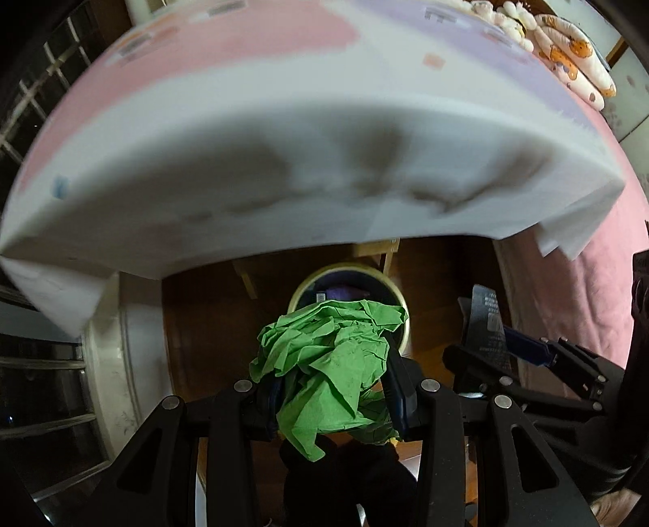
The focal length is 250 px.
Q1. What distance is the spot at (x=139, y=296) from the camera at (centimeters)?
A1. approximately 52 cm

Q2. I'm wondering how far the spot at (x=377, y=165) is from the spot at (x=372, y=99). I need it in centimeters.
A2. approximately 4 cm

Q3. What's the 3D distance the spot at (x=391, y=412) to the spot at (x=167, y=121) (centimeters)?
A3. approximately 16 cm

Q4. Camera-wise, the spot at (x=391, y=412) or the spot at (x=372, y=99), which is closer?
A4. the spot at (x=391, y=412)

